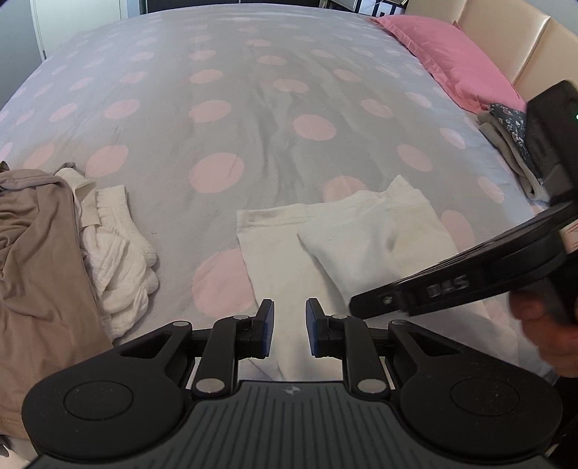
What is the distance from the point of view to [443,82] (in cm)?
71.6

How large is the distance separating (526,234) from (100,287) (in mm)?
302

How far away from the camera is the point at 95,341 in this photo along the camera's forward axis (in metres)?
0.18

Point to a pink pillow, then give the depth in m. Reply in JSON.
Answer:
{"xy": [449, 57], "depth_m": 0.716}

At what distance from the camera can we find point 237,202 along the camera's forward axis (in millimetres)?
326

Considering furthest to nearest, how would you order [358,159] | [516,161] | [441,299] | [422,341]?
[516,161] → [358,159] → [441,299] → [422,341]

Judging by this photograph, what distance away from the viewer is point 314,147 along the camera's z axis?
0.40 m

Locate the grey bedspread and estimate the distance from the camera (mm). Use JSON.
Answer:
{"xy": [253, 123], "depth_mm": 416}

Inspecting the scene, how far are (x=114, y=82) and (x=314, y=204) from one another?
22.07 inches

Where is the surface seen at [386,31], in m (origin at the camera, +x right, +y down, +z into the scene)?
(0.475, -1.013, 1.025)

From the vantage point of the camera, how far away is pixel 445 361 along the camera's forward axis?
0.203 feet

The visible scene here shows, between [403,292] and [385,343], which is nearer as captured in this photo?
[385,343]

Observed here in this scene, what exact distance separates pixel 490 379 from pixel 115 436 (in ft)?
0.29

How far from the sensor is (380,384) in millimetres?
59

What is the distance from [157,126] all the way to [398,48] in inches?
40.01

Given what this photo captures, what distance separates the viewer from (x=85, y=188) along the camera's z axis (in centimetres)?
25.1

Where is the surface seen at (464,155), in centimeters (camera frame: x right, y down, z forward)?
(37.7, -17.2, 48.7)

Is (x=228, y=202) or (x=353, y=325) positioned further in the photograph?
(x=228, y=202)

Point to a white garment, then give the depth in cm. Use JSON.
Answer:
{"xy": [327, 245], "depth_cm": 28.5}

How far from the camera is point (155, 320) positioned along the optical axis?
23.6 centimetres
